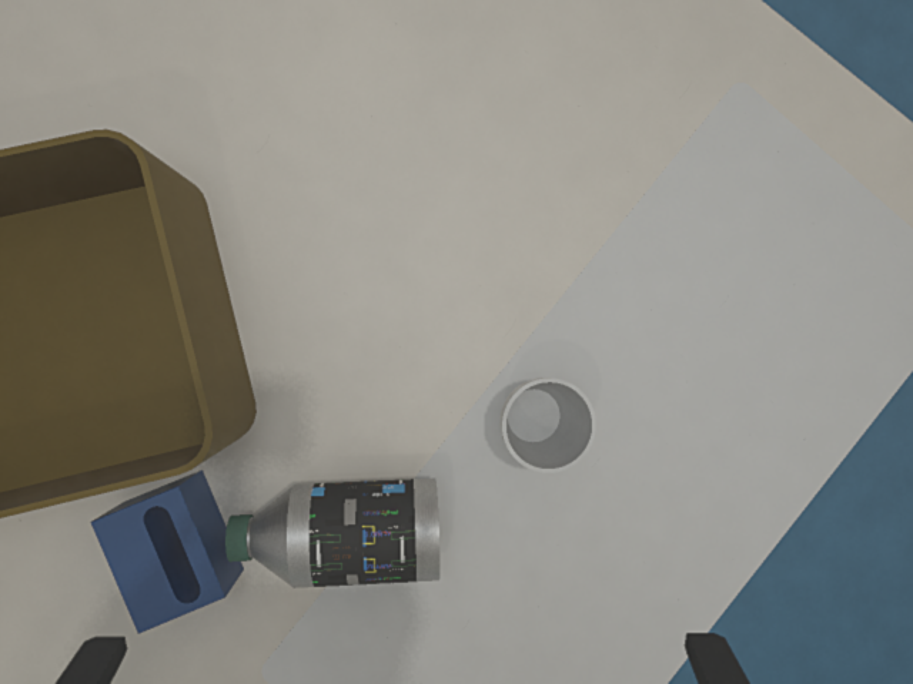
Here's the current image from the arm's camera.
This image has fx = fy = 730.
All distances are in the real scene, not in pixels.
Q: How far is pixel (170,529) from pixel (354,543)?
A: Around 13.5 cm
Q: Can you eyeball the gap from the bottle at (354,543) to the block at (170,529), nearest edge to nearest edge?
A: Around 0.5 cm
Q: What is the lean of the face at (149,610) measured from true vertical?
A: Around 90 degrees
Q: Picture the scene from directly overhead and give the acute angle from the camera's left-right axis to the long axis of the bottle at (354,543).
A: Around 2 degrees
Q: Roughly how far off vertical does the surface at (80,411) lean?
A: Around 90 degrees
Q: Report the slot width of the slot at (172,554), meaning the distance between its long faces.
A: Around 1.7 cm
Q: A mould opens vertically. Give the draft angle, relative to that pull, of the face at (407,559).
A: Around 72 degrees
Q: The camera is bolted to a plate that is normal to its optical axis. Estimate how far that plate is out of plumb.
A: Around 86 degrees
